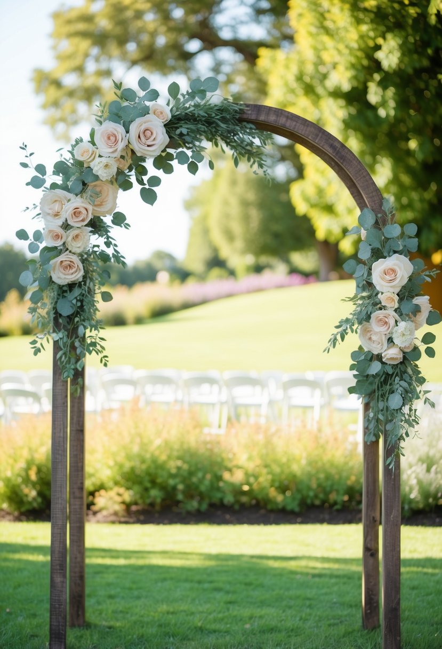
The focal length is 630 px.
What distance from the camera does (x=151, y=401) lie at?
29.6 ft

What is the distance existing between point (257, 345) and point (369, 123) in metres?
8.16

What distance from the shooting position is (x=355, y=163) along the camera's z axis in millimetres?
3080

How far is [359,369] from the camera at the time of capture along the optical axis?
3.01 m

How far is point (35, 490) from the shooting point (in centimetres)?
603

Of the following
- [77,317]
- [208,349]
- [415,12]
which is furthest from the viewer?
[208,349]

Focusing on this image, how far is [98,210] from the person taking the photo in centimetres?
308

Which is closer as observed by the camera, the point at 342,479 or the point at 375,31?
the point at 342,479

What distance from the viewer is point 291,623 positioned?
3465 millimetres

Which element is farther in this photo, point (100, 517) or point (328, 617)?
point (100, 517)

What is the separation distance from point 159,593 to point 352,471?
2.61 m

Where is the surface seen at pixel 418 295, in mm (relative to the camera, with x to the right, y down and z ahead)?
(935, -135, 2982)

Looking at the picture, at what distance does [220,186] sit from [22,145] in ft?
83.7

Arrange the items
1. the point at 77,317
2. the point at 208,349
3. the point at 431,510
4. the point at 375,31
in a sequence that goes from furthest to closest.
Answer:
the point at 208,349 → the point at 375,31 → the point at 431,510 → the point at 77,317

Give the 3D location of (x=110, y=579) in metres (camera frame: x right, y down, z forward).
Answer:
(-0.74, 1.70, 4.21)

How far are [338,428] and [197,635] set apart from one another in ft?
12.0

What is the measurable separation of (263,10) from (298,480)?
14208 millimetres

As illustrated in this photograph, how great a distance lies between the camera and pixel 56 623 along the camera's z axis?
2.96 m

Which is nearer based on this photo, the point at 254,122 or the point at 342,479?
the point at 254,122

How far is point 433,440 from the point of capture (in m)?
5.98

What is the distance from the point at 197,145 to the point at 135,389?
18.4 feet

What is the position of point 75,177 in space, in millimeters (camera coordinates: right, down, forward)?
(-698, -704, 3023)

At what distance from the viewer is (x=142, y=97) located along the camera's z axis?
3012 mm
